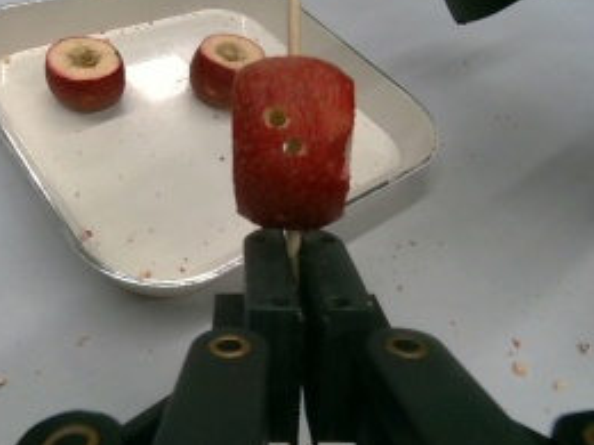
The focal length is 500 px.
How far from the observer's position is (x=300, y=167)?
77 mm

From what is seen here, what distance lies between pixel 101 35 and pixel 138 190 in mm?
96

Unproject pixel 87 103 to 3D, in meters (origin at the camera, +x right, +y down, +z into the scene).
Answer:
(-0.078, -0.044, 0.177)

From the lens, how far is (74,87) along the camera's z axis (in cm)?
17.1

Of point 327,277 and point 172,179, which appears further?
point 172,179

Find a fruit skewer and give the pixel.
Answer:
(295, 12)

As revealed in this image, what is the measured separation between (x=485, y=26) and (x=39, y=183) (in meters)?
0.283

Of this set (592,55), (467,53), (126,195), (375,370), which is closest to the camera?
(375,370)

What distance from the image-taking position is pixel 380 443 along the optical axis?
6.5cm

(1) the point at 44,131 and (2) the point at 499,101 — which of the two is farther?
(2) the point at 499,101

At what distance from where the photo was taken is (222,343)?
0.228 ft

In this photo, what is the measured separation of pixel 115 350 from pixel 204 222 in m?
0.053

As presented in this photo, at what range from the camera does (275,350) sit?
7.4cm

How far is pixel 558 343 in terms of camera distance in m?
0.177

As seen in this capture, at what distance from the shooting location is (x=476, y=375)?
0.161 metres

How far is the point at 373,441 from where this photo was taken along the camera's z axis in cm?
6.7

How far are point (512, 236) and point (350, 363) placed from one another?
0.508 ft

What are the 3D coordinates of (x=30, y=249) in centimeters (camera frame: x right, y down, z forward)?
(-8.4, 0.9, 14.7)
